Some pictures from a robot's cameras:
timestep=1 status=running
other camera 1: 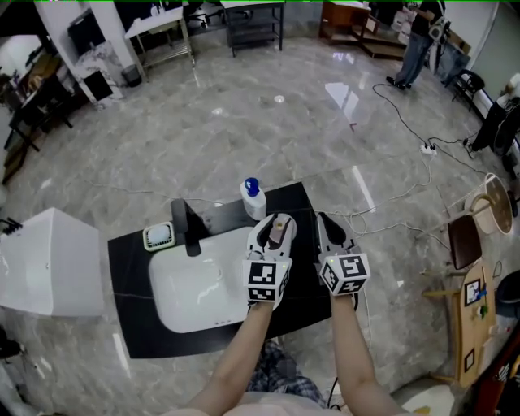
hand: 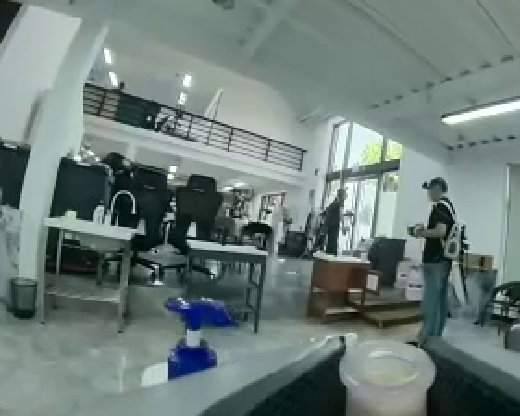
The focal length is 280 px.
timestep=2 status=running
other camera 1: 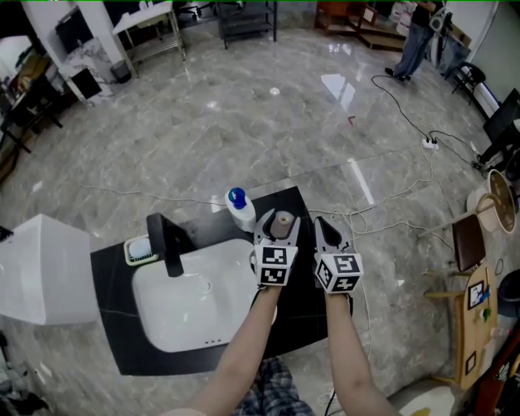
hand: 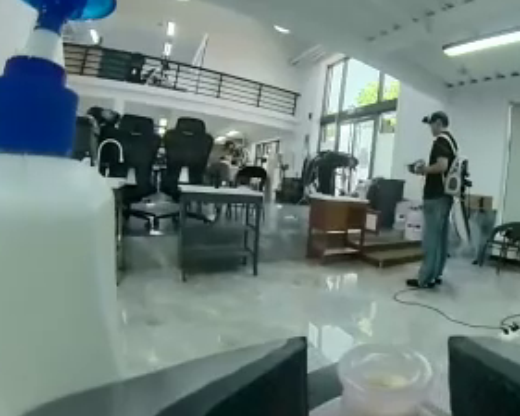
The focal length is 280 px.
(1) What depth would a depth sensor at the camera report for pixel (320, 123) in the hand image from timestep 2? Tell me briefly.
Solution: The camera is 596 cm from pixel (320, 123) in the hand image from timestep 2.
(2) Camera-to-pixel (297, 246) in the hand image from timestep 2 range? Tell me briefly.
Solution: Close to 359 cm.
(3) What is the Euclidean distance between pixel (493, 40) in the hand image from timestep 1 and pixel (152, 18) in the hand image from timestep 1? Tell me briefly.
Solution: It's about 336 cm.
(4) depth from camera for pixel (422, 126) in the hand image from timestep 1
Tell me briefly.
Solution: Depth: 379 cm.
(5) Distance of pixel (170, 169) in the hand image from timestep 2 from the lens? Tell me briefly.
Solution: Roughly 319 cm.
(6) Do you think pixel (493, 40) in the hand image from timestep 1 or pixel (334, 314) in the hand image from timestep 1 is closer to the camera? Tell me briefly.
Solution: Pixel (493, 40) in the hand image from timestep 1 is the nearer one.
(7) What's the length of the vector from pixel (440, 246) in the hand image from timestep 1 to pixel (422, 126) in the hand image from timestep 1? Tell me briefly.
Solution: ~248 cm
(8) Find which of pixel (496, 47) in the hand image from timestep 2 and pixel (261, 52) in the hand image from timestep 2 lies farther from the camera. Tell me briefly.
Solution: Pixel (261, 52) in the hand image from timestep 2 lies farther out.
